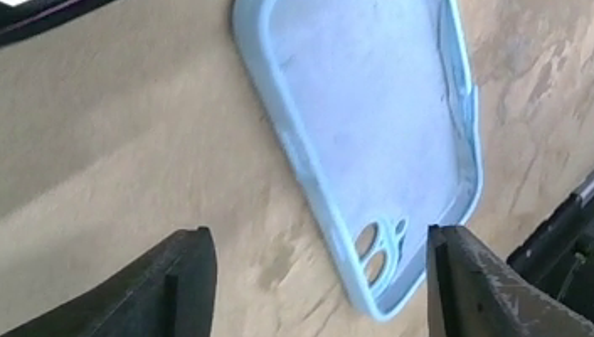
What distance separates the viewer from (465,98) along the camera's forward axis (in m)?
0.26

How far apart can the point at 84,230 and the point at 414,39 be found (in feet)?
0.40

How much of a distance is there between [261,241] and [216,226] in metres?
0.02

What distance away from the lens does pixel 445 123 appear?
270 mm

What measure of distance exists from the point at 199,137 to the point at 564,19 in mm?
209

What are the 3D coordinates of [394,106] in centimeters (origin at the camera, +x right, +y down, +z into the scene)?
(3.3, -2.1, 24.1)

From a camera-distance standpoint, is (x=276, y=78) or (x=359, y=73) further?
(x=359, y=73)

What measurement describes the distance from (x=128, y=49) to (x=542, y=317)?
0.355 feet

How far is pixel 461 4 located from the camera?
0.832 ft

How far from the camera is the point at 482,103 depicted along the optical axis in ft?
0.96

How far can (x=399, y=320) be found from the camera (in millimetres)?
306

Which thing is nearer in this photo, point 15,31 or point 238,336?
point 15,31

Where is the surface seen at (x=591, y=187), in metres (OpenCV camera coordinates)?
(0.178, 0.012, 0.424)

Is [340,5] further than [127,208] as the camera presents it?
Yes

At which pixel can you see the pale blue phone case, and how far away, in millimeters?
(365, 73), 222 millimeters

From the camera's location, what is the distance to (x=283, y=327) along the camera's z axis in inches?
9.71

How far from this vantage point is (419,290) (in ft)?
1.00

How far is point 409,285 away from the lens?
0.28m
